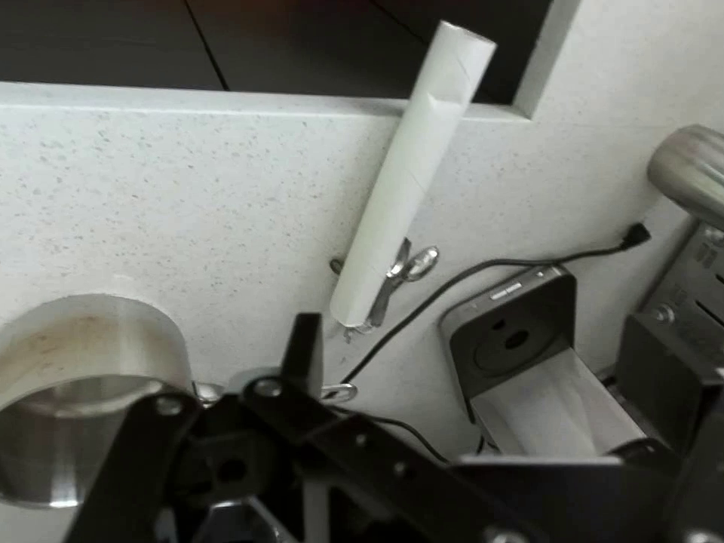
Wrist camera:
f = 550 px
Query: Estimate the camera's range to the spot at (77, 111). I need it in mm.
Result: 372 mm
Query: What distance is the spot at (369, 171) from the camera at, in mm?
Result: 486 mm
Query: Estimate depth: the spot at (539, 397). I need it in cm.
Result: 73.9 cm
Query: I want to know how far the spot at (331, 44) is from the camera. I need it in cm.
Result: 71.7 cm
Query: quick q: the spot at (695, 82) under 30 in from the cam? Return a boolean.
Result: true
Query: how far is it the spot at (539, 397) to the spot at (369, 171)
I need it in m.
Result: 0.427 m
